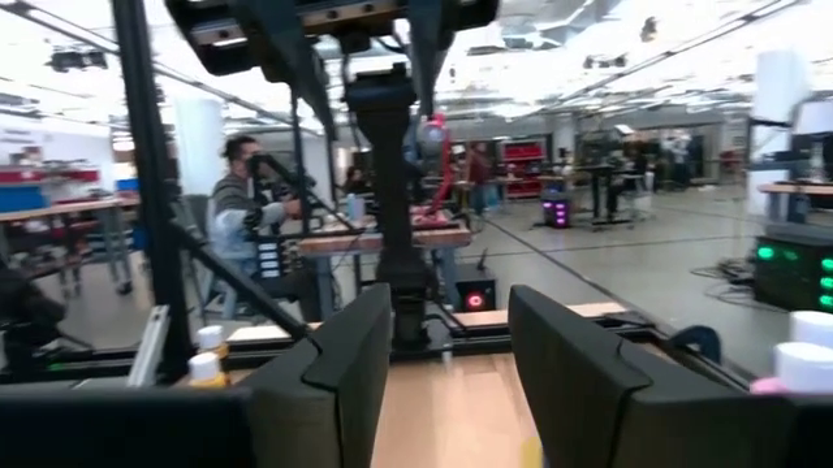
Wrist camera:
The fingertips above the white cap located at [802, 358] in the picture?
yes
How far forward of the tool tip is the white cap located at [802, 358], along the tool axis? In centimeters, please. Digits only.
9.9
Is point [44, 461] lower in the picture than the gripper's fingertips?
yes
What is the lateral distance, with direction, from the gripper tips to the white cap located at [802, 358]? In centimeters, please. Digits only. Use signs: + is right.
20.6
